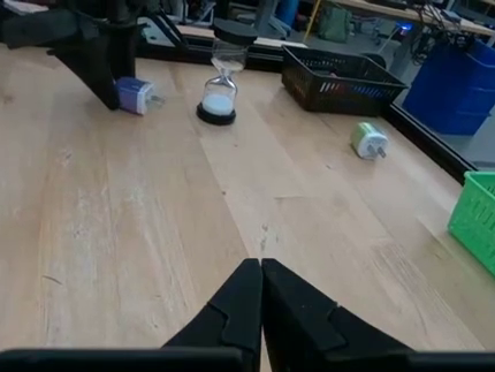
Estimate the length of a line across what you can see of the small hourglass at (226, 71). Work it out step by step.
Real size: about 10.5 cm
Endpoints: (216, 124), (236, 22)
Size in the image = sqrt((236 - 216)^2 + (124 - 22)^2) = 104 px
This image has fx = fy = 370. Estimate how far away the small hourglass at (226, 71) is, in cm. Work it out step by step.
Depth = focal length * real size / size in the image = 370 * 10.5 / 104 = 37.4 cm
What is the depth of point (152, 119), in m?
0.39
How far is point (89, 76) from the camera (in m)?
0.36
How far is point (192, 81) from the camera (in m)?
0.50
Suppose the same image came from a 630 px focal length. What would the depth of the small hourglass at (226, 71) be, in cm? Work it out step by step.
Depth = focal length * real size / size in the image = 630 * 10.5 / 104 = 63.6 cm
